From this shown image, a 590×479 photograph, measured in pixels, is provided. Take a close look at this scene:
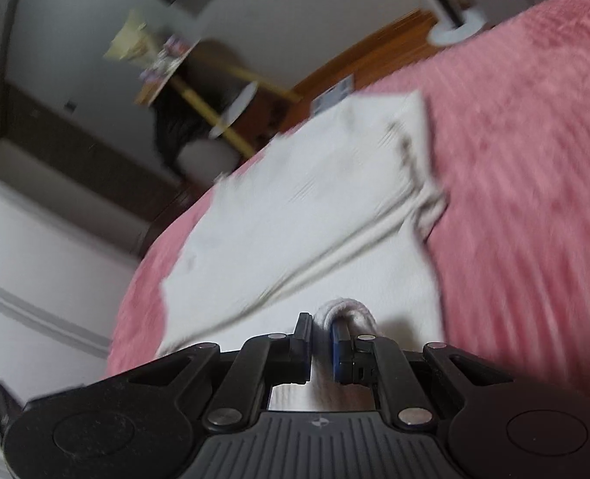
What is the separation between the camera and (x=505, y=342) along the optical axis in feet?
0.44

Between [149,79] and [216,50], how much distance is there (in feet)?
1.55

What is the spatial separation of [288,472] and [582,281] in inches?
6.28

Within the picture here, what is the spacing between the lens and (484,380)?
2.57 inches

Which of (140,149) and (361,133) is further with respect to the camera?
(140,149)

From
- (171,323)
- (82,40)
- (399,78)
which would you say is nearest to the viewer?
(399,78)

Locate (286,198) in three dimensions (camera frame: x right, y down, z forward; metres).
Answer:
(-0.009, -0.042, 0.326)

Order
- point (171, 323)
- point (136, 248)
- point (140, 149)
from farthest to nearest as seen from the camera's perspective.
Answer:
point (136, 248), point (140, 149), point (171, 323)

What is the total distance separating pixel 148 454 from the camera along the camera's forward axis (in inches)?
1.65

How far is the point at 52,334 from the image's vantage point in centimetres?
115.1

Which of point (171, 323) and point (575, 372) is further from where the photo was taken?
point (171, 323)

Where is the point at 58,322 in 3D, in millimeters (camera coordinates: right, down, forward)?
(-1130, 378, 1191)

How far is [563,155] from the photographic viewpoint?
14.3cm

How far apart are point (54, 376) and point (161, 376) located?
5.238ft

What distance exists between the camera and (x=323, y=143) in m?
0.34

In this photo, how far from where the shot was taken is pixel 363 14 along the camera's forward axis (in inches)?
51.66

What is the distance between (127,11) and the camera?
1.32 metres

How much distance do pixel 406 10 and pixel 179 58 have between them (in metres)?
1.15

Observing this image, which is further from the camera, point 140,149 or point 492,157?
point 140,149

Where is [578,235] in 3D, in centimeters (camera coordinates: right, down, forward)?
(14.7, -0.3, 12.1)

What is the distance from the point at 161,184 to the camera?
2.68 metres

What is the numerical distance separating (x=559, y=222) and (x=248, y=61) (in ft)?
6.10

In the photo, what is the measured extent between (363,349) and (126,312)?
2.428 feet
